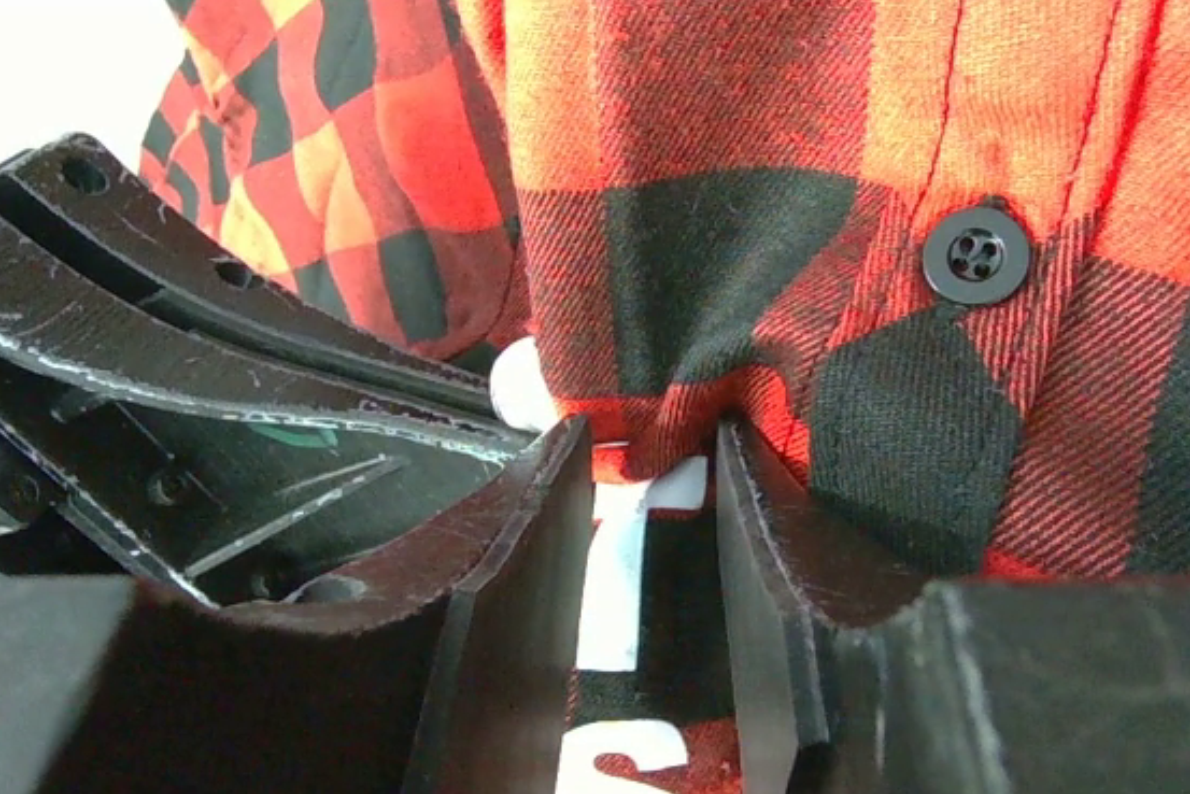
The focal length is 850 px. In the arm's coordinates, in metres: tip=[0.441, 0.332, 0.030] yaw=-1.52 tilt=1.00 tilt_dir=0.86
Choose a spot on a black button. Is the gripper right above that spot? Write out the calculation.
Black button: pixel (978, 252)
Where the gripper would land: (653, 433)
Error right in the image ≈ 0.054 m
Error up in the image ≈ 0.038 m
Image right, in the arm's axes = (cos(yaw), sin(yaw)) = (cos(-1.52), sin(-1.52)) = (0.051, -0.999)
Image up, in the arm's axes = (-sin(yaw), cos(yaw)) = (0.999, 0.051)
Move = error right × image right + error up × image up = 0.054 × (0.051, -0.999) + 0.038 × (0.999, 0.051) = (0.041, -0.052) m
New position = tip + move = (0.441, 0.332) + (0.041, -0.052) = (0.482, 0.280) m
Length of the move = √(0.041² + (-0.052)²) = 0.066 m
Lined up (within 0.02 m)? 0.066 ≥ 0.02, so no
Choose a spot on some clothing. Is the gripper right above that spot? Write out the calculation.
Clothing: pixel (633, 91)
Where the gripper would land: (653, 433)
Error right in the image ≈ 0.008 m, after correcting for the viewing angle (in raw pixels, the point is left of the landing spot)
Error up in the image ≈ 0.059 m
Image right, in the arm's axes = (cos(yaw), sin(yaw)) = (cos(-1.52), sin(-1.52)) = (0.051, -0.999)
Image up, in the arm's axes = (-sin(yaw), cos(yaw)) = (0.999, 0.051)
Move = error right × image right + error up × image up = 0.008 × (0.051, -0.999) + 0.059 × (0.999, 0.051) = (0.059, -0.005) m
New position = tip + move = (0.441, 0.332) + (0.059, -0.005) = (0.500, 0.327) m
Length of the move = √(0.059² + (-0.005)²) = 0.059 m
Lined up (within 0.02 m)? 0.059 ≥ 0.02, so no
